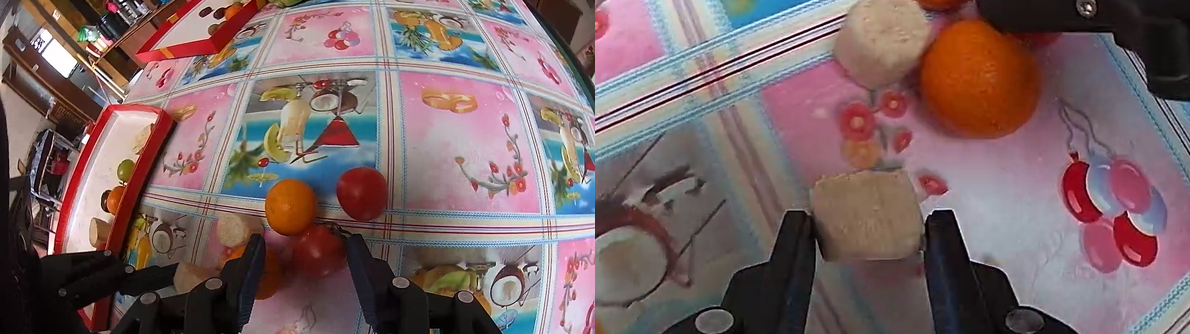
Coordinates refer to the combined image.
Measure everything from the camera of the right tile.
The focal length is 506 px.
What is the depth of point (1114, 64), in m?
0.18
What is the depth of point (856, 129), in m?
0.15
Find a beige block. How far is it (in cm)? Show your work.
Pixel: (865, 206)
Endpoints: (814, 219), (920, 212)
Apparent size = sqrt((920 - 814)**2 + (219 - 212)**2) = 106 px
Actual size ~ 2.4 cm
Distance from the camera = focal length * actual size / apparent size = 506 * 2.4 / 106 = 11.5 cm
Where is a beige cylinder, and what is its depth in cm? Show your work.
Pixel: (885, 47)
Endpoints: (845, 18), (920, 60)
Apparent size = sqrt((920 - 845)**2 + (60 - 18)**2) = 86 px
Actual size ~ 2.3 cm
Distance from the camera = focal length * actual size / apparent size = 506 * 2.3 / 86 = 13.5 cm
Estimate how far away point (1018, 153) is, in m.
0.16
